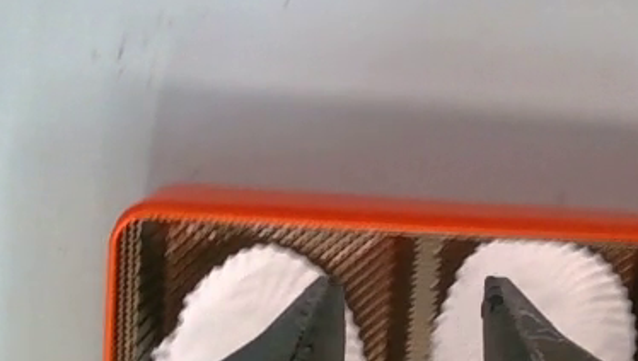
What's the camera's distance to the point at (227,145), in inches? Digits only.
12
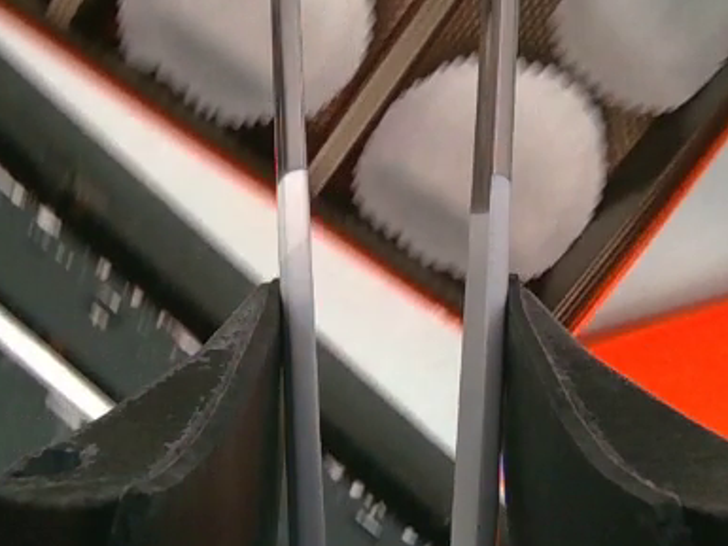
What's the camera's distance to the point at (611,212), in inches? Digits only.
12
